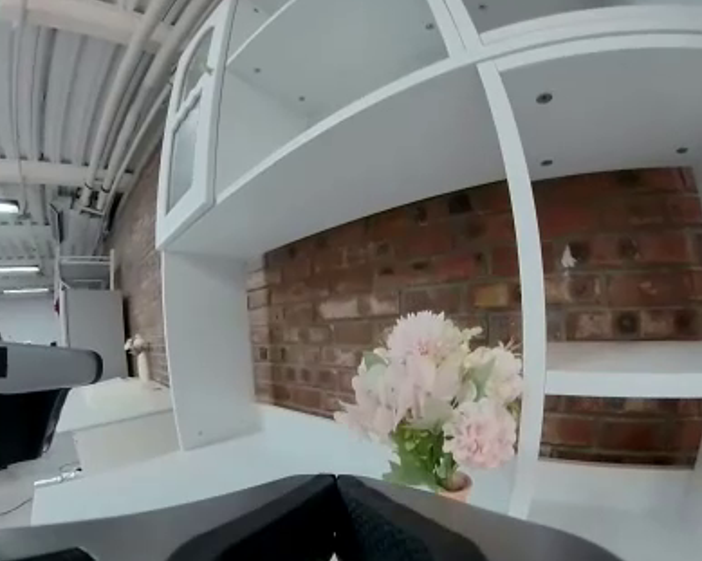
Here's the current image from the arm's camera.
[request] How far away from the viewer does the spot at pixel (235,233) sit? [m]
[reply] 0.572 m
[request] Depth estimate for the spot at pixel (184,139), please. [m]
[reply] 0.565 m
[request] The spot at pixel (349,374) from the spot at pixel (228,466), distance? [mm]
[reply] 350 mm
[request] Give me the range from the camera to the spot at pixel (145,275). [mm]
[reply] 1690 mm
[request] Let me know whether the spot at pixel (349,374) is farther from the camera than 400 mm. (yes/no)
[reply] Yes
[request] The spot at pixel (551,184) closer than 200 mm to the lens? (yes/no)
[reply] No
